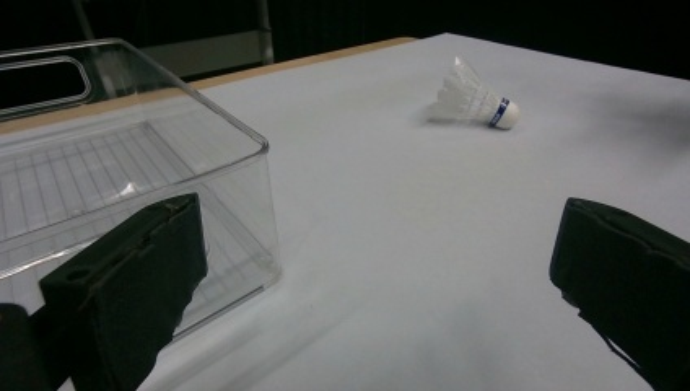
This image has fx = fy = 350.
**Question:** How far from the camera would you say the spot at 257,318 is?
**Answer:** Depth: 17.0 cm.

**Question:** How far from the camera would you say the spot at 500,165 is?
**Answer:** Depth: 28.6 cm.

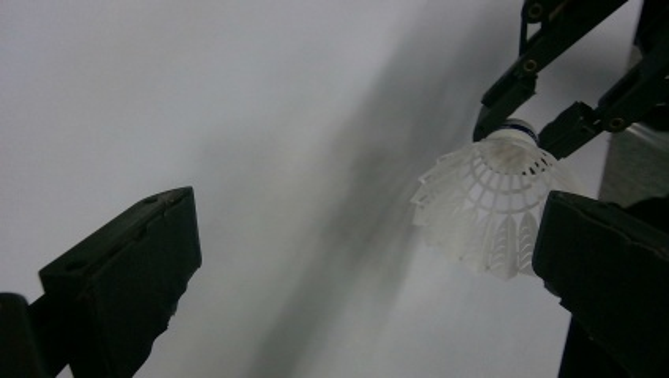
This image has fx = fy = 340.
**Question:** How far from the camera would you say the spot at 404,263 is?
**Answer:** Depth: 22.0 cm.

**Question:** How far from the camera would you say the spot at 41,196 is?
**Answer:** Depth: 20.5 cm.

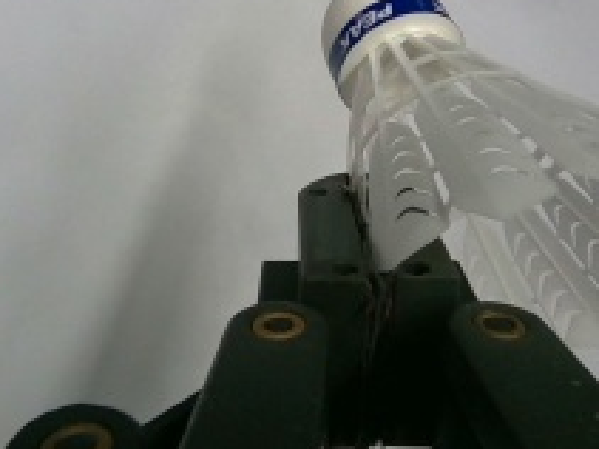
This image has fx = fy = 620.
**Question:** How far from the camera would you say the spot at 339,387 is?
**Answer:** Depth: 8.5 cm.

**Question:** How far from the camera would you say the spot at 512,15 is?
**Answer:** Depth: 29.0 cm.

